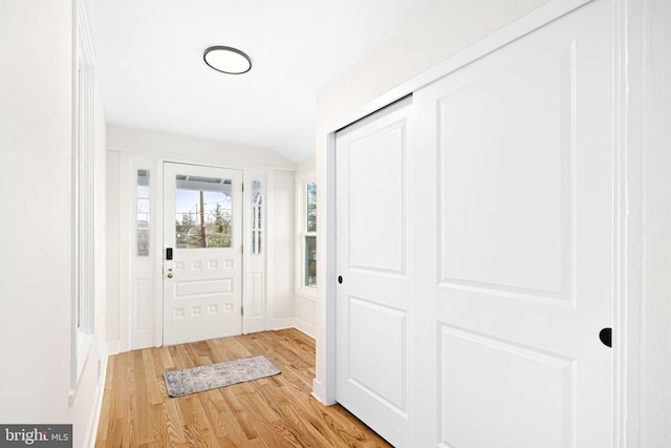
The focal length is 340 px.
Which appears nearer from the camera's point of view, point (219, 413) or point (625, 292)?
point (625, 292)

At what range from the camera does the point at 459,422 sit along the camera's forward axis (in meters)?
1.57

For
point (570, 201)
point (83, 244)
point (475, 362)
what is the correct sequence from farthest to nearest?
point (83, 244) → point (475, 362) → point (570, 201)

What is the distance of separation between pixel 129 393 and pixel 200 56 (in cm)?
255

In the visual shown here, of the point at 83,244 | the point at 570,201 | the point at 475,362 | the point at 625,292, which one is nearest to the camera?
the point at 625,292

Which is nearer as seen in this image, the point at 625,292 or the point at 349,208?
the point at 625,292

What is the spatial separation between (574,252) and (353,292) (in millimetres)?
1393

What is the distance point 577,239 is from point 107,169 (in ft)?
13.3

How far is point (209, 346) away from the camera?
3746mm

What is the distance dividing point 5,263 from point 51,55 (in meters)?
0.75

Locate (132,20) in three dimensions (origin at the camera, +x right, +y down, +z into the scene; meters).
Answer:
(-1.11, -1.11, 1.86)

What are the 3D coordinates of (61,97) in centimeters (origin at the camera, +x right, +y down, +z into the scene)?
(-96, -44, 119)

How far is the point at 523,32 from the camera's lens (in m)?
1.30

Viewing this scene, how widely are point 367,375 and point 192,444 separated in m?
1.12

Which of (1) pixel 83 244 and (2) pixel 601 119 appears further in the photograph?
(1) pixel 83 244

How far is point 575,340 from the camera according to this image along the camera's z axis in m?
1.16

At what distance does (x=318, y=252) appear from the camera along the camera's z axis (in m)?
2.62

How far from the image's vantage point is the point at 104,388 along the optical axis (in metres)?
2.71

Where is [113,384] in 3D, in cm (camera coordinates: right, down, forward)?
(-182, 132, 279)

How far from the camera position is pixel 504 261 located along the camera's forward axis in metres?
1.39

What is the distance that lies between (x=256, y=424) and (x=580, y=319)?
1986 mm

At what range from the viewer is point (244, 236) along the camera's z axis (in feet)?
13.9

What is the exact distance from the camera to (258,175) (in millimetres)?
4367
